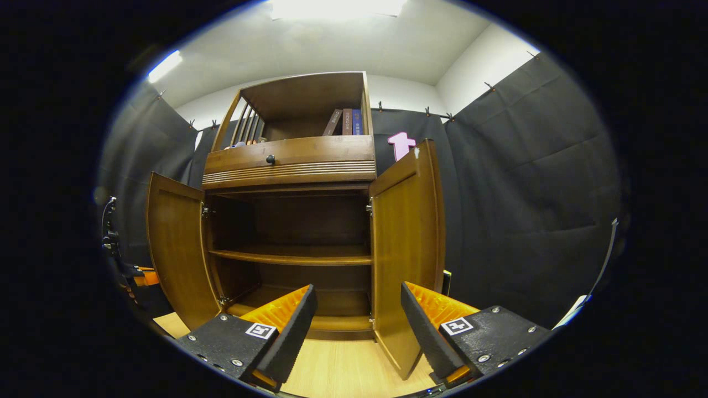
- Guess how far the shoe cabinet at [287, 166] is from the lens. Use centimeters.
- 44.3cm
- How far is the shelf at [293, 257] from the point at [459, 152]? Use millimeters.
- 1286mm
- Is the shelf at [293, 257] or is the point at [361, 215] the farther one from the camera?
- The point at [361, 215]
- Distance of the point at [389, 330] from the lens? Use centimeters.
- 30.6cm
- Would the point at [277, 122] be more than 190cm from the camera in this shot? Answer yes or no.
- No
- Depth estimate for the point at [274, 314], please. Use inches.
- 3.4in
